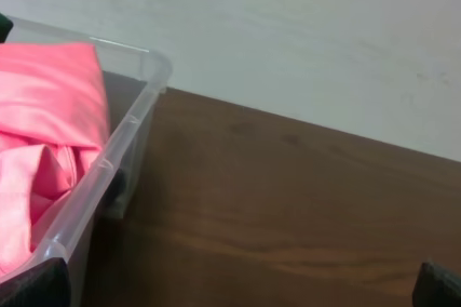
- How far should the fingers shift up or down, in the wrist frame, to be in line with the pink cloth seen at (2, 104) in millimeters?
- 23 millimetres up
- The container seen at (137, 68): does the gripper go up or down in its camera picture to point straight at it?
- up
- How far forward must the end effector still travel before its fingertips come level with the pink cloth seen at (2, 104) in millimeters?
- 104 millimetres
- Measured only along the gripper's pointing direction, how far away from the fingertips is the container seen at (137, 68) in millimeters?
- 262 millimetres
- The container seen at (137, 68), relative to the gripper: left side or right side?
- left
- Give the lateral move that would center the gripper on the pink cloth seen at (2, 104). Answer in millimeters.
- 125 millimetres to the left
